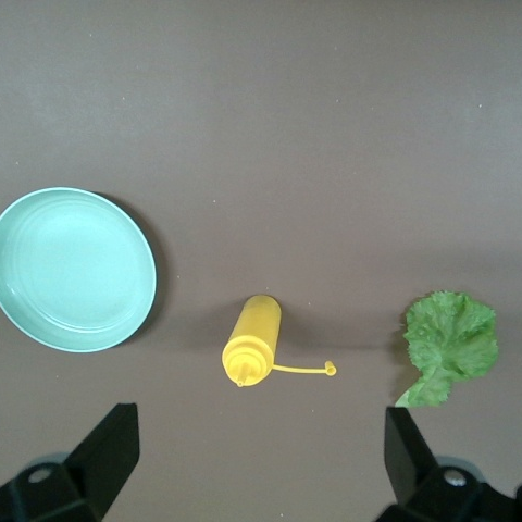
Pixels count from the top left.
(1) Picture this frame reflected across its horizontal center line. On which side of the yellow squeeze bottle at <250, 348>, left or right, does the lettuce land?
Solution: right
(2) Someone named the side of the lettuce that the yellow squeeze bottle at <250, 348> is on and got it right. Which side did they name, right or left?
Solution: left
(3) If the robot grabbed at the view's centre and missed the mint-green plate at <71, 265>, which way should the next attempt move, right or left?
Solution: left
